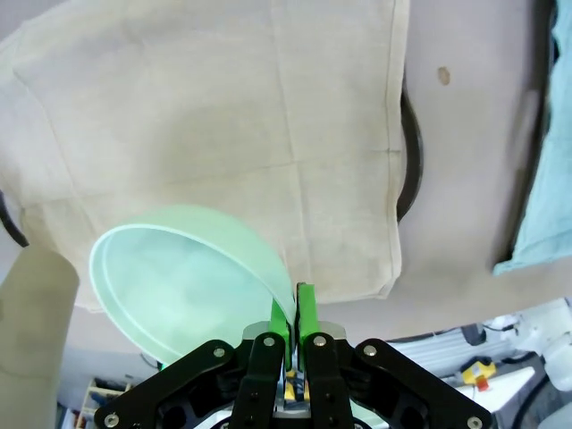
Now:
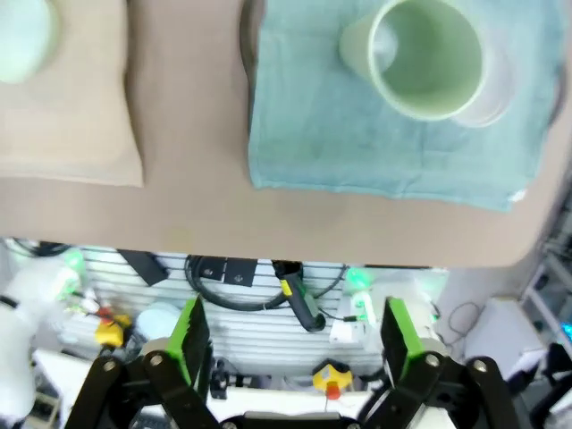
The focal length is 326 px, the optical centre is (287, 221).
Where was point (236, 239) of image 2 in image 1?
[463, 315]
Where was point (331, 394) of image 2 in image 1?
[481, 387]
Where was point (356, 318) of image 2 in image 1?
[513, 326]
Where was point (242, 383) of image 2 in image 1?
hidden
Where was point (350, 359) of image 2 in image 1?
[494, 351]
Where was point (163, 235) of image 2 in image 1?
[394, 329]
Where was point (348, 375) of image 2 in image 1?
[491, 366]
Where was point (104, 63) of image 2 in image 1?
[352, 192]
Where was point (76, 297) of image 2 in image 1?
hidden
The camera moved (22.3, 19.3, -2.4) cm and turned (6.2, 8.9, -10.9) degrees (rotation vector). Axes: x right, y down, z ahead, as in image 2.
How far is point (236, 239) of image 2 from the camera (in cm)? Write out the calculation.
Match in image 1: (463, 315)
Lens distortion: too large to triangulate
Depth ≈ 44.3 cm
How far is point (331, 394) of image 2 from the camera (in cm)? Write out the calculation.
Match in image 1: (481, 387)
Lens distortion: too large to triangulate
Depth ≈ 76.6 cm
